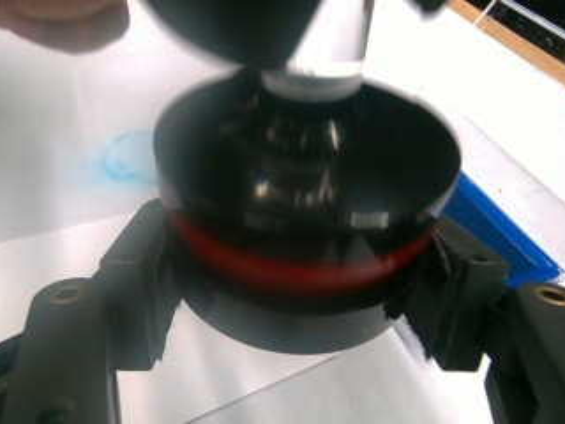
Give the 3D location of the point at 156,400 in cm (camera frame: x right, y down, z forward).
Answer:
(-4.8, 7.1, 14.1)

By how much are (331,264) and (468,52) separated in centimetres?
40.6

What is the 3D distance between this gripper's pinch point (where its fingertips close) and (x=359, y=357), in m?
0.085

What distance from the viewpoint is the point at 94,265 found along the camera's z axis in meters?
0.169

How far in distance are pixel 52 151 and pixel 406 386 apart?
0.712 ft

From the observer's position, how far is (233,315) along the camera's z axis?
75mm

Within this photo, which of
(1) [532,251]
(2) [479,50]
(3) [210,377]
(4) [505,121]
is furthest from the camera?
(2) [479,50]

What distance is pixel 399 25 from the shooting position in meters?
0.404

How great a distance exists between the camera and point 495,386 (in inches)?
2.78

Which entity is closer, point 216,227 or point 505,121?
point 216,227

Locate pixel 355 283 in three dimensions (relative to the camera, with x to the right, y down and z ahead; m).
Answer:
(0.013, 0.013, 0.069)

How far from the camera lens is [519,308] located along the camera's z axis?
6.7 centimetres

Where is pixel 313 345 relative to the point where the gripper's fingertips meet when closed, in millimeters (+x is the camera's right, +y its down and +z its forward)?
(6, 20, -37)

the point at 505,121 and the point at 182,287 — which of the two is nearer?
the point at 182,287

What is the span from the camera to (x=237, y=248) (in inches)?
2.62

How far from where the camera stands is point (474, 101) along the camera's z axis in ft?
1.084

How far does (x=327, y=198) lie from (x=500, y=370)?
0.044 meters

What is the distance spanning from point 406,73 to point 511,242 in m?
0.190

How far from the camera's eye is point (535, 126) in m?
0.323

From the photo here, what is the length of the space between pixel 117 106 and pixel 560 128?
34.4 cm

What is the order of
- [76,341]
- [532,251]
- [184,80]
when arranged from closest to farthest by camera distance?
1. [76,341]
2. [532,251]
3. [184,80]

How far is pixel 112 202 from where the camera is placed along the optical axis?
0.194 m

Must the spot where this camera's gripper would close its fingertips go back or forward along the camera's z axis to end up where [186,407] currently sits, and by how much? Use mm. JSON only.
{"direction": "forward", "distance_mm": 29}

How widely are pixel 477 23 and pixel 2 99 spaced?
49.4cm

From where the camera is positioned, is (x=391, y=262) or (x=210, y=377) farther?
(x=210, y=377)

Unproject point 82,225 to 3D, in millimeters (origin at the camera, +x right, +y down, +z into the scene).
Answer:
(-99, 7, 182)

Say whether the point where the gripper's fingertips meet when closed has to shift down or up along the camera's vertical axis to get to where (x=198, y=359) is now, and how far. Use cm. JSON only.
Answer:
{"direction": "down", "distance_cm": 5.3}
